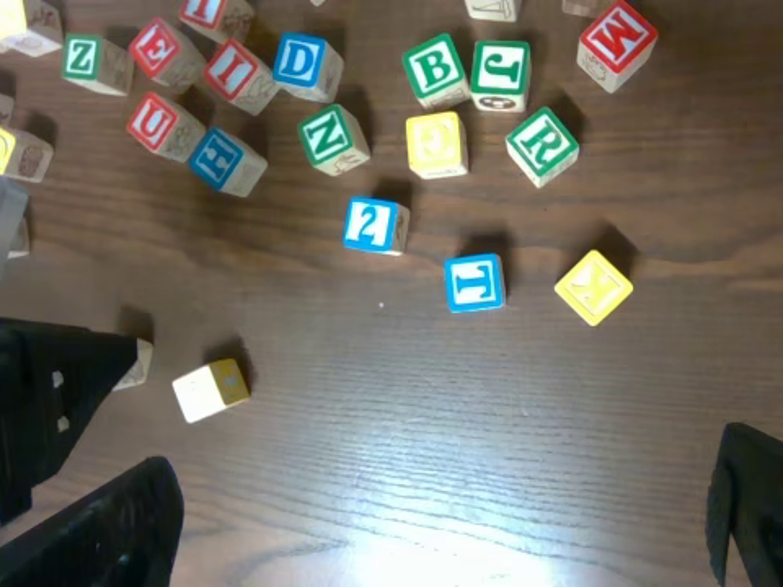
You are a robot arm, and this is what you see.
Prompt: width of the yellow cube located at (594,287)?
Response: 3.0 cm

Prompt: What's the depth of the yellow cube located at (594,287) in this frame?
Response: 28.3 cm

